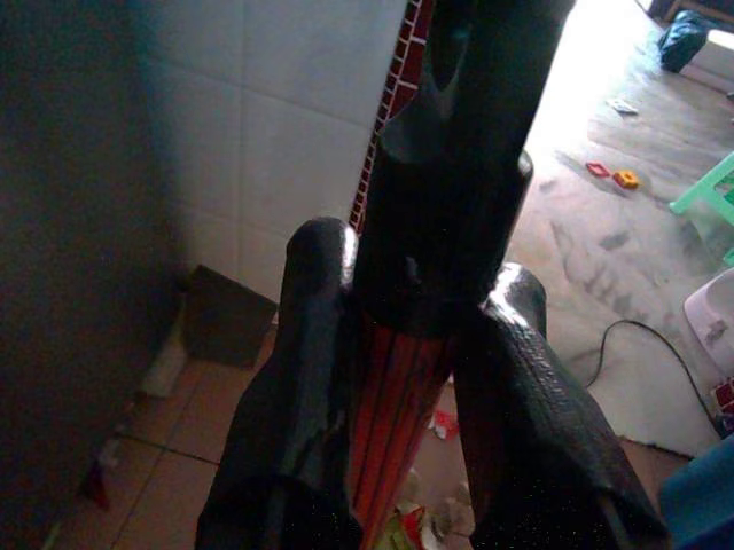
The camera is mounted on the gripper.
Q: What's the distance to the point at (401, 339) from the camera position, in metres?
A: About 0.081 m from the camera.
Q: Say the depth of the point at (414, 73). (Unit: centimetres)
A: It's 51.0 cm away.
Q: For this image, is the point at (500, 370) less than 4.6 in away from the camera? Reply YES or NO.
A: YES
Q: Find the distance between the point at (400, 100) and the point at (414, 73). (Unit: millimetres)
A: Roughly 33 mm in a straight line.
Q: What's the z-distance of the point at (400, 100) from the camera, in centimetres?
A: Roughly 53.2 cm from the viewpoint.
